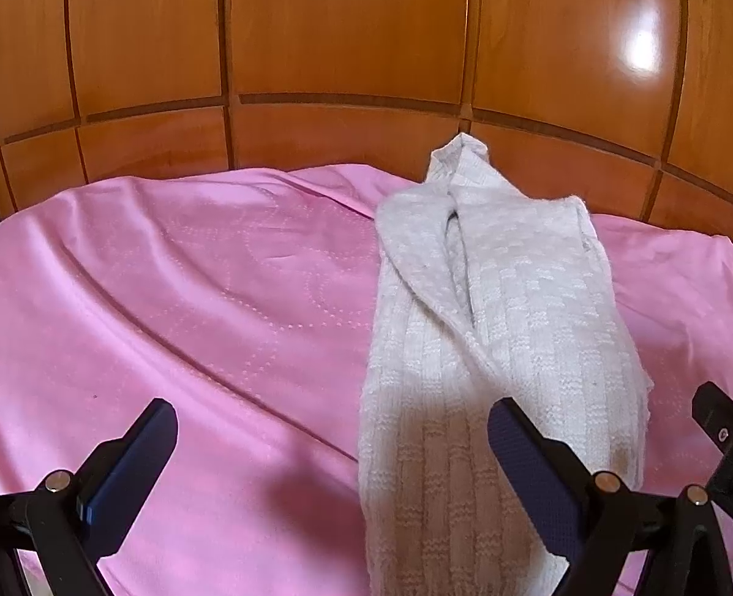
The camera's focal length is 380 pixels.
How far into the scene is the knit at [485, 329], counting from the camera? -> 10.8 in
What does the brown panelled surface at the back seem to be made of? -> It seems to be made of polished wood.
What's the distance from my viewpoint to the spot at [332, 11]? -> 18.8 in
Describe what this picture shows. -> Open black gripper jaws are in front of a folded off-white knit item lying on pink fabric, with shiny brown wood-look panels behind.
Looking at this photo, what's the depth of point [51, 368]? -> 9.7 in
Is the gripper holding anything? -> No, the gripper's jaws are open and don't appear to be holding anything.
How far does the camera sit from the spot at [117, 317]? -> 11.7 in
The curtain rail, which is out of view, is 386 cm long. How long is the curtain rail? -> 386 cm
